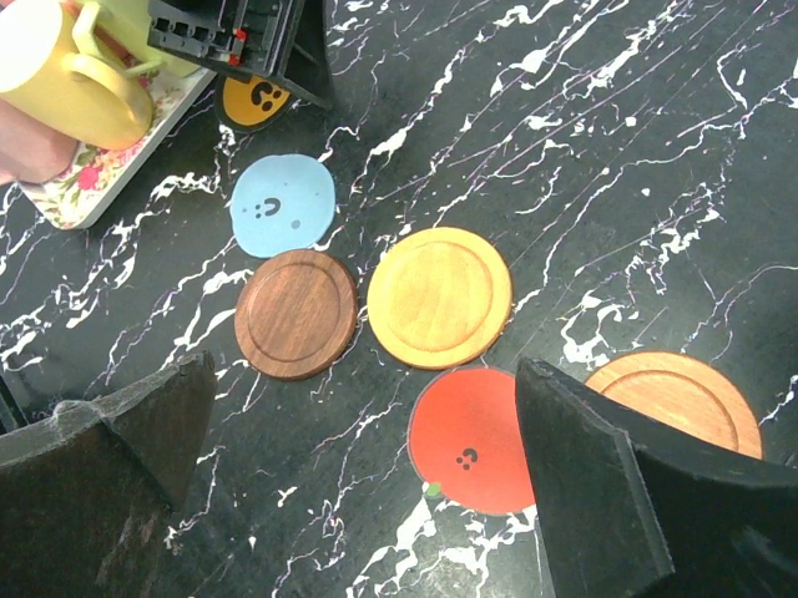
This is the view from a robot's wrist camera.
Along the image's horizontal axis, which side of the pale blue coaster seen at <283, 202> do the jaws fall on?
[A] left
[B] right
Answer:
B
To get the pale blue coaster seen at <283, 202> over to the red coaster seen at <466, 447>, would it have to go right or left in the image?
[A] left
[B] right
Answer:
B
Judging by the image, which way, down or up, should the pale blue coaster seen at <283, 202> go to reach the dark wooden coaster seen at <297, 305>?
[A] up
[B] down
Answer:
B
